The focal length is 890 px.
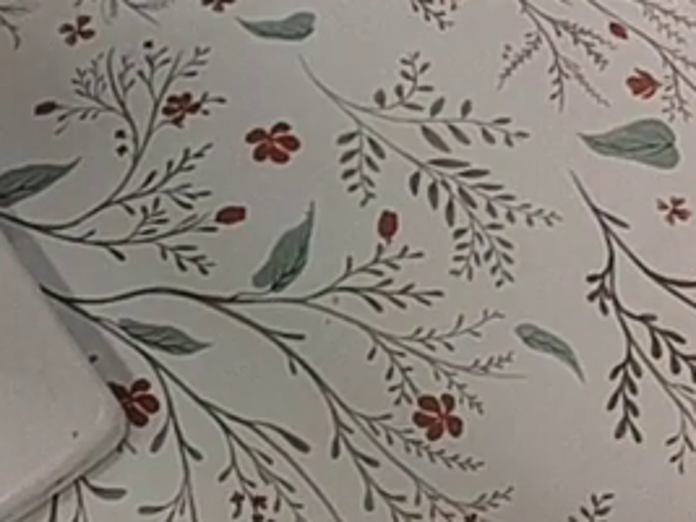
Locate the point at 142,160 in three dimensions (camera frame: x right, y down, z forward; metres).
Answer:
(-0.068, -0.033, 0.289)

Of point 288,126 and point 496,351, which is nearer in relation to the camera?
point 496,351

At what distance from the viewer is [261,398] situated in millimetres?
254

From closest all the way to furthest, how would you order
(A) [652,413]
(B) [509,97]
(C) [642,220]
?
(A) [652,413] → (C) [642,220] → (B) [509,97]

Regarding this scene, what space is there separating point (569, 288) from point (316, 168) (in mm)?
89

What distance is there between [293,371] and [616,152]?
12.7 centimetres

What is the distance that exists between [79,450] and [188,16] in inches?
6.52

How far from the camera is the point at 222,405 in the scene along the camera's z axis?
252 millimetres

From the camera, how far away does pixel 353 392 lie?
0.253 m

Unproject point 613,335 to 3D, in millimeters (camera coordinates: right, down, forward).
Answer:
(79, 23, 258)

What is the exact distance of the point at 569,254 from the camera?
26.9cm

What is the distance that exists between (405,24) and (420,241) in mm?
86

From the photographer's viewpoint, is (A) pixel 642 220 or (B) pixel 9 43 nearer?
(A) pixel 642 220

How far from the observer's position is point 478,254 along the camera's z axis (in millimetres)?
270

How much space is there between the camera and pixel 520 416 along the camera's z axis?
24.8cm

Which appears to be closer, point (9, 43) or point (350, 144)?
point (350, 144)

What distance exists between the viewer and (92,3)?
321 mm

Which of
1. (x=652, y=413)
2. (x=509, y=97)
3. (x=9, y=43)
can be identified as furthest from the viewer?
(x=9, y=43)

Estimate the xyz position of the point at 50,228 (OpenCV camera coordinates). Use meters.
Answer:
(-0.097, -0.010, 0.279)

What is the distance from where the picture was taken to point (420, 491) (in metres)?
0.240

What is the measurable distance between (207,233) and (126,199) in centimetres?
3.1

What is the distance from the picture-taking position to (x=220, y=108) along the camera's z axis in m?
0.297

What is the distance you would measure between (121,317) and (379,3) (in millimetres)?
145
